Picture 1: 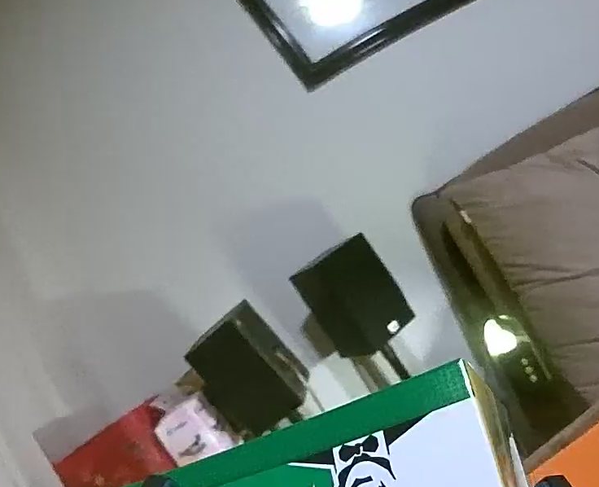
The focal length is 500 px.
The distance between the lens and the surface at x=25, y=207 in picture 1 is 4.3 feet.
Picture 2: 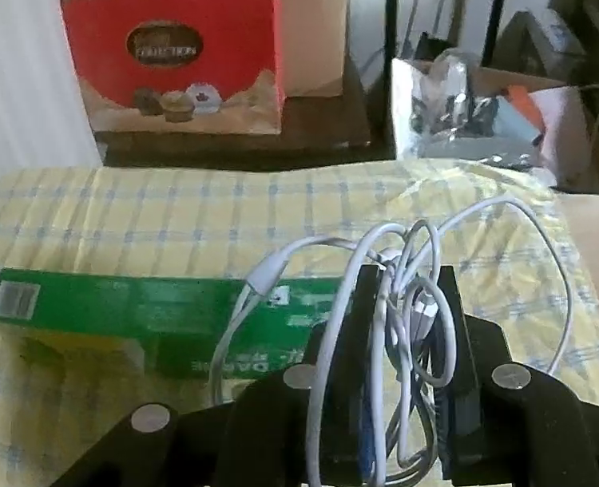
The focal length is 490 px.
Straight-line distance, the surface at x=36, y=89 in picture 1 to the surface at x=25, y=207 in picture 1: 1.2 feet.
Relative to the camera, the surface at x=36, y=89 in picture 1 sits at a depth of 4.3 feet.
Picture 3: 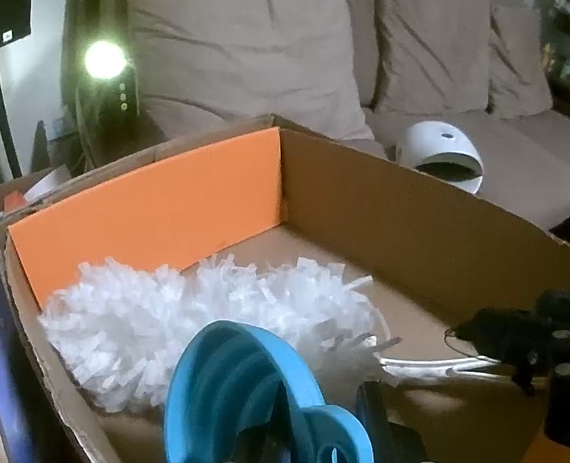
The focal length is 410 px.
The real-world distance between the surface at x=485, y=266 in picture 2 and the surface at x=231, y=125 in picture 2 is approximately 1.6 feet.
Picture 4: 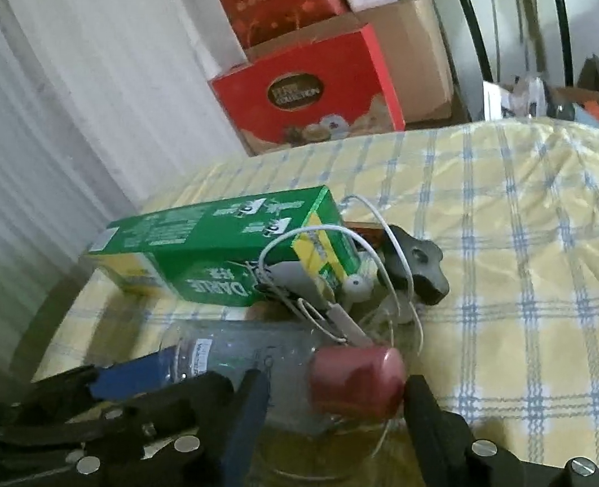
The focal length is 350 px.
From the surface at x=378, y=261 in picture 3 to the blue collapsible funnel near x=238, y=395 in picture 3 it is 0.7 feet.
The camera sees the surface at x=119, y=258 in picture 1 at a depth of 4.3 feet.
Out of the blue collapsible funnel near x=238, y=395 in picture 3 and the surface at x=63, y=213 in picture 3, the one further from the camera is the surface at x=63, y=213 in picture 3.
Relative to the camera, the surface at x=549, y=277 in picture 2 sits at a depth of 1.1 feet.
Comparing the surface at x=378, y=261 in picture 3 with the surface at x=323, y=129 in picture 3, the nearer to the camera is the surface at x=378, y=261 in picture 3.
